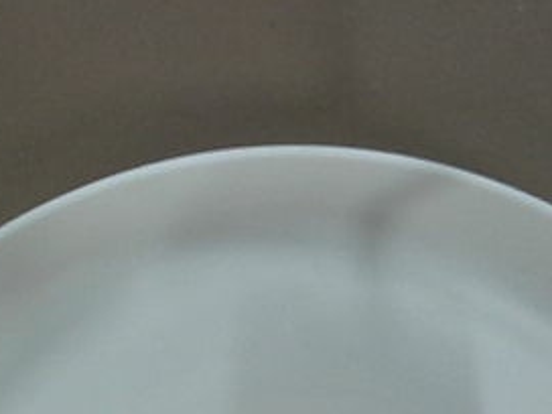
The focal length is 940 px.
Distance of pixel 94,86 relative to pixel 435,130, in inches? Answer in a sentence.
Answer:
The vector from pixel 435,130 to pixel 94,86 has a length of 2.5 in.
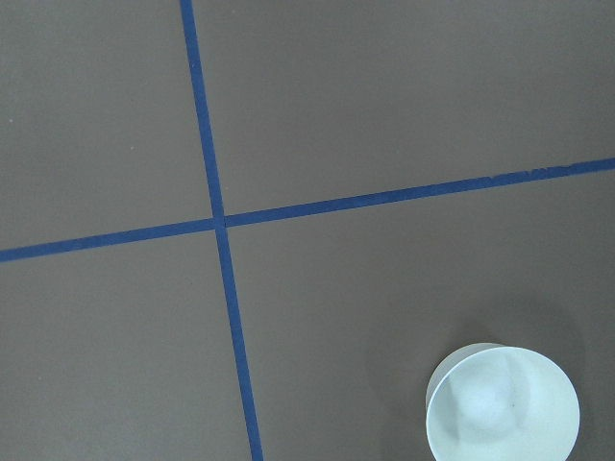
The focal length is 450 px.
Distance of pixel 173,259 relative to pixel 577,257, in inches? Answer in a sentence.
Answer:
The vector from pixel 577,257 to pixel 173,259 has a length of 13.7 in.
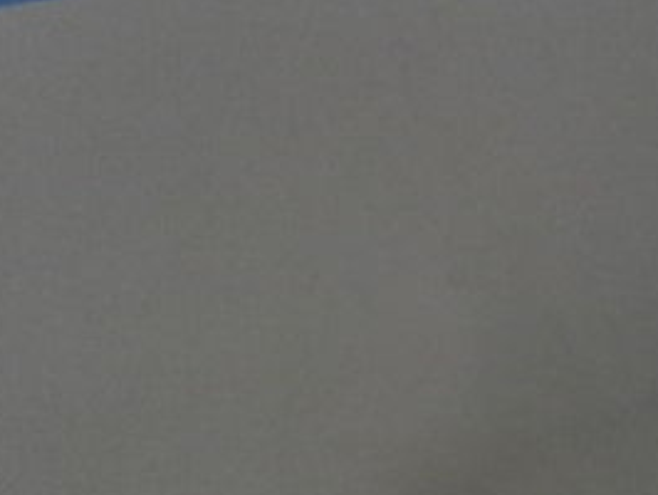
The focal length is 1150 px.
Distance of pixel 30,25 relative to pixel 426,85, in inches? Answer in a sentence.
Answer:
The vector from pixel 426,85 to pixel 30,25 has a length of 3.1 in.
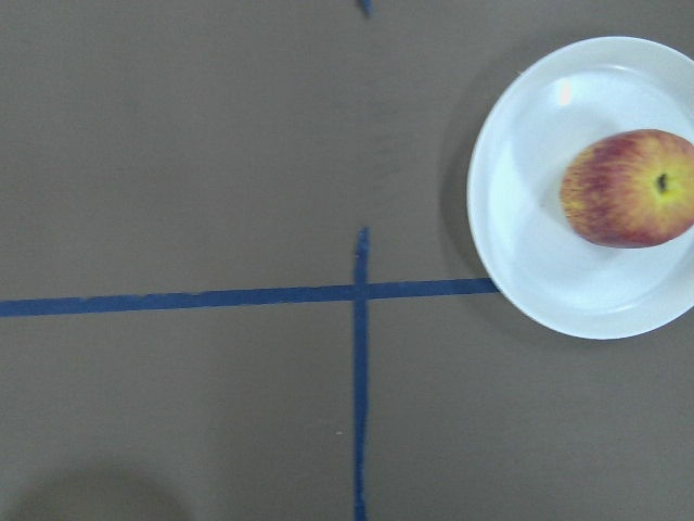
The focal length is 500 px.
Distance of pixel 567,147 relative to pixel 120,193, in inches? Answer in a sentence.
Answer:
The vector from pixel 120,193 to pixel 567,147 has a length of 10.7 in.
